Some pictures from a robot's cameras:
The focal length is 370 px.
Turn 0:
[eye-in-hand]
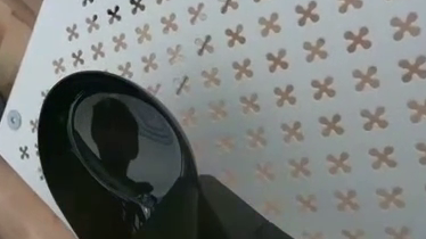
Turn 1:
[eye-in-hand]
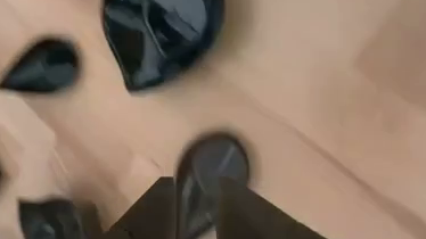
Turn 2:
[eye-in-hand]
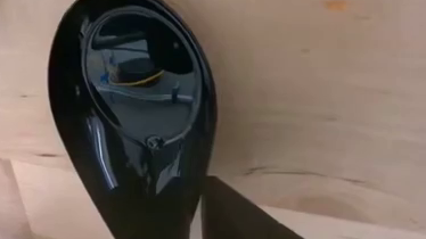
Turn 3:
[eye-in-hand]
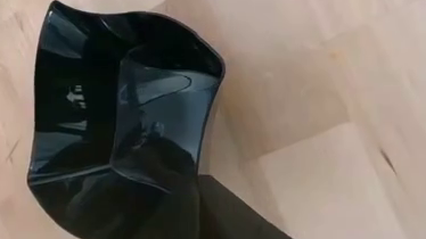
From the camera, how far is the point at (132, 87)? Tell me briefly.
Roughly 12.6 centimetres.
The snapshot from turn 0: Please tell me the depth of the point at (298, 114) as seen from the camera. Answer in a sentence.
The camera is 11.6 centimetres from the point at (298, 114).
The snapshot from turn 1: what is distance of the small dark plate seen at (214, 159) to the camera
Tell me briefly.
24.6 centimetres from the camera.
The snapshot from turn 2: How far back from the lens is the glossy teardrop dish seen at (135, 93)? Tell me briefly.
10.3 centimetres, roughly.
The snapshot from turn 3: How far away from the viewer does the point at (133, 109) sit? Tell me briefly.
Roughly 12.6 centimetres.
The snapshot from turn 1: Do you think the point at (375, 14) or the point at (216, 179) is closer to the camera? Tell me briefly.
Closer: the point at (375, 14)
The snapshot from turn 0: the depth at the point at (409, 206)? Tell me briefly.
10.7 centimetres.
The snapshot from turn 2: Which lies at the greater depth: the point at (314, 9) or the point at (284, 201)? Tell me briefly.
The point at (284, 201), I'd say.
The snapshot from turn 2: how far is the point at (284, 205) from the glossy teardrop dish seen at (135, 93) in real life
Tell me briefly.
roughly 5.9 centimetres
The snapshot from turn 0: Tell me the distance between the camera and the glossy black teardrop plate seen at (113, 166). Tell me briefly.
Looks like 12.7 centimetres.
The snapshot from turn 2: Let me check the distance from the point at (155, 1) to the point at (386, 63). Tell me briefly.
Around 5.9 centimetres.
